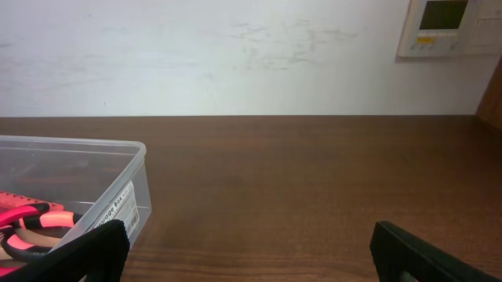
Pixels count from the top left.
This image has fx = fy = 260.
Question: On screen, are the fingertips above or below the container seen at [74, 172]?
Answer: The fingertips appear below the container seen at [74, 172] in the picture.

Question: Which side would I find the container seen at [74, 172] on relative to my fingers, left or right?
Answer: Hmm, left.

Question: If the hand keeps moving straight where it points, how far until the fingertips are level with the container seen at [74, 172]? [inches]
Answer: Estimated 8.5in.

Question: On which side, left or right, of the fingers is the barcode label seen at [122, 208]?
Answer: Confirmed: left.

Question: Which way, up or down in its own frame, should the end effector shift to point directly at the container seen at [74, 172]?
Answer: Move the gripper down.

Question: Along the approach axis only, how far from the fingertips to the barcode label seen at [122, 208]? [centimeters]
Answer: The barcode label seen at [122, 208] is 13.2cm ahead.

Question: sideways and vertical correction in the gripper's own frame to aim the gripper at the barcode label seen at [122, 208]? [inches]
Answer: Shift 5.1in left and 3.9in down.

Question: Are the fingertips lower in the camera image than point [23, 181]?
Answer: Yes.

